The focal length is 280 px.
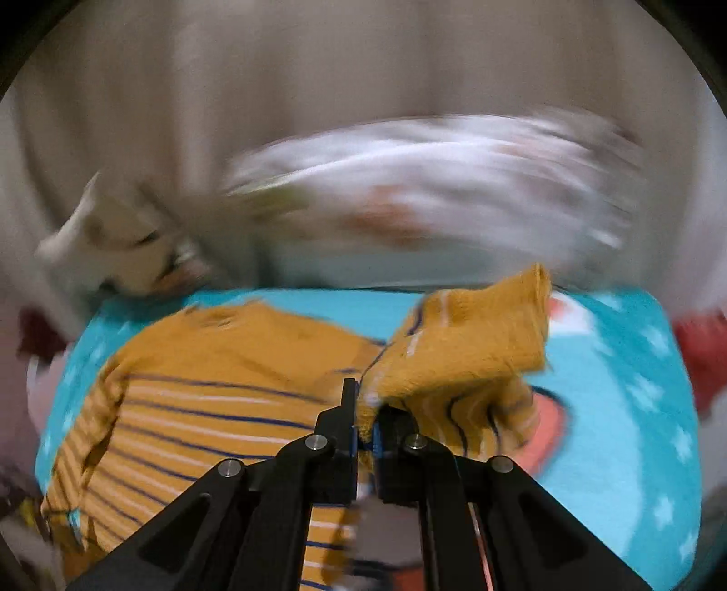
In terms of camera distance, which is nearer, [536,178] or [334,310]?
[536,178]

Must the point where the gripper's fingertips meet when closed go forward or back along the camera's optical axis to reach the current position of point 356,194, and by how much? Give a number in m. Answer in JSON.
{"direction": "forward", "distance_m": 0.168}

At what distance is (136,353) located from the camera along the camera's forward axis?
0.35 meters

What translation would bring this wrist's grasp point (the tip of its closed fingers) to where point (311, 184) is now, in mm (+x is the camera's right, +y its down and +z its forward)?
(-55, -183, 172)

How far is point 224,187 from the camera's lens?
0.33 m

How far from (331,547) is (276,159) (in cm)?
41.0

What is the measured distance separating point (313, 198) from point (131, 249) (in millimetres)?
275

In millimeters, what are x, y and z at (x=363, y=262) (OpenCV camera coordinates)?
(7, -65, 373)

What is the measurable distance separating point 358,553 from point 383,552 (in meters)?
0.02

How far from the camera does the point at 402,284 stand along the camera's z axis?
40.1 centimetres

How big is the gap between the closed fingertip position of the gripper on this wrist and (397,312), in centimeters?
26.8

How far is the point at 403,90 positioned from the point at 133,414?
540 millimetres

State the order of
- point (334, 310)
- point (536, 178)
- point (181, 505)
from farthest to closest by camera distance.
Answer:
point (334, 310) > point (536, 178) > point (181, 505)

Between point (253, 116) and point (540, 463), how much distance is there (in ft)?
1.60

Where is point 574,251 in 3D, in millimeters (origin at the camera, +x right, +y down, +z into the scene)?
(288, -79, 289)

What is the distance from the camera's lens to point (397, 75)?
0.692ft

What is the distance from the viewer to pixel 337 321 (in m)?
0.39

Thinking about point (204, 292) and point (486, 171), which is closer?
point (486, 171)

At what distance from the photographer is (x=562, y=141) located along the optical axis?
19.6cm

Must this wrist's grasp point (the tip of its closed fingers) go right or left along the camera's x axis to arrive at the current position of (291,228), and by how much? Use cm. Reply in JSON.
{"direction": "left", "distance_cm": 8.8}

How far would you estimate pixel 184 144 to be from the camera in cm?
26.7

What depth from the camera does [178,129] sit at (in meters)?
0.25

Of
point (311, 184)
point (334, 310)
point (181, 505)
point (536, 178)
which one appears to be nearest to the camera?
point (181, 505)

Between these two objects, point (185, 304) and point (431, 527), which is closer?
point (431, 527)

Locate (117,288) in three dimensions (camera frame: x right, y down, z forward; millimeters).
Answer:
(-418, -38, 355)

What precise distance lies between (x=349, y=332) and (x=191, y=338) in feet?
0.82

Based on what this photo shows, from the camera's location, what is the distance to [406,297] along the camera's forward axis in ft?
1.32
